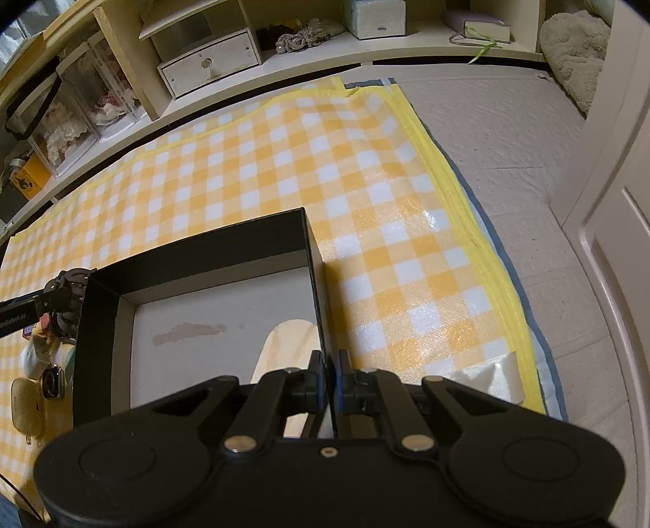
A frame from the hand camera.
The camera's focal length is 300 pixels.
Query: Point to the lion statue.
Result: not in view
Query: Is pixel (216, 158) at a shallower depth than the black open box at (195, 251)?
Result: no
